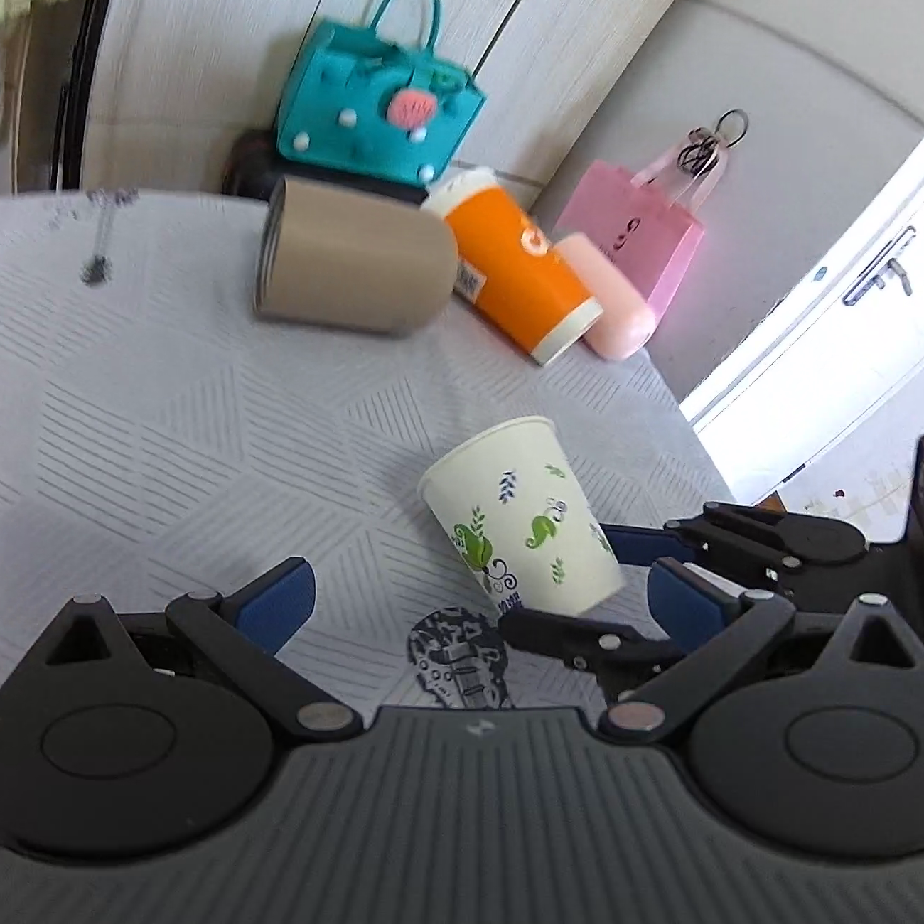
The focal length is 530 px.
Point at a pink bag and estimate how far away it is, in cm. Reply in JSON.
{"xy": [642, 229], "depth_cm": 91.5}
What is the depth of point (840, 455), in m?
1.486
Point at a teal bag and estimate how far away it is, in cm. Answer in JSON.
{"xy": [365, 104], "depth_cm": 64.4}
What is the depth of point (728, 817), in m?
0.040
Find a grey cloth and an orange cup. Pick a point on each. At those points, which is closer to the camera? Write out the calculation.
Grey cloth: at (105, 425), depth ≈ 18.6 cm
Orange cup: at (512, 274), depth ≈ 33.1 cm
Depths: 18.6 < 33.1
Closer to the camera: grey cloth
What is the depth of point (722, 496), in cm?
39.5
